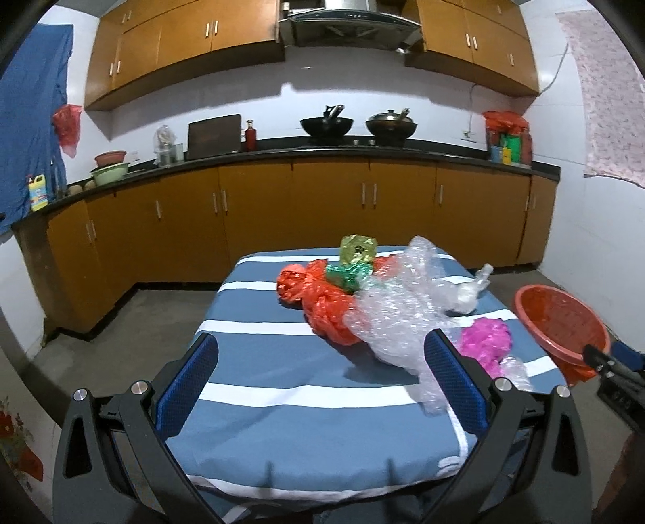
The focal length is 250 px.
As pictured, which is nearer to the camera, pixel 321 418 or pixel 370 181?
pixel 321 418

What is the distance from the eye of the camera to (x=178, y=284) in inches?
58.20

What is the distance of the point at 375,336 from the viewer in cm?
24.3

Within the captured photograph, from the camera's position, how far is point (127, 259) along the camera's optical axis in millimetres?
1271

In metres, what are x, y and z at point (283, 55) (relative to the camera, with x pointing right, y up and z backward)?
(-0.260, 1.397, -1.232)

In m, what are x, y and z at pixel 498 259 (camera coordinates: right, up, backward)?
(1.200, 0.017, -1.391)

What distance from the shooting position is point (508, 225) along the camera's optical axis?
128.7 centimetres

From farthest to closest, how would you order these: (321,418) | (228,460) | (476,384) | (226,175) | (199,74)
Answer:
(199,74) > (226,175) > (321,418) > (228,460) > (476,384)

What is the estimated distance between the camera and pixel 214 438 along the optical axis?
7.61 inches

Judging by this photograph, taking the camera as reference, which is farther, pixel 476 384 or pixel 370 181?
pixel 370 181

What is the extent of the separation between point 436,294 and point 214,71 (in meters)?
1.959

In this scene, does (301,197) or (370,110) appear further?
(370,110)

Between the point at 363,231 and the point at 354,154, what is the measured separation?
403mm

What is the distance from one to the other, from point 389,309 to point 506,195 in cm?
152.4

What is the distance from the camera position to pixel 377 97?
145.6cm

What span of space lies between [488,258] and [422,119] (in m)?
1.101

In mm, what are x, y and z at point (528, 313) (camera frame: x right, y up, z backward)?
(508, -127, -445)

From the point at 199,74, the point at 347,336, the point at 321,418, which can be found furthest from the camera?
the point at 199,74

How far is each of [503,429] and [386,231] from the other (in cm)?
129.9

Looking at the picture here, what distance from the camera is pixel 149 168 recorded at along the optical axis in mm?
1526

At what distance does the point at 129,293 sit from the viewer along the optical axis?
1362mm

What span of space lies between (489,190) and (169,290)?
214.5 centimetres

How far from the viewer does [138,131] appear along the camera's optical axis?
4.661 feet
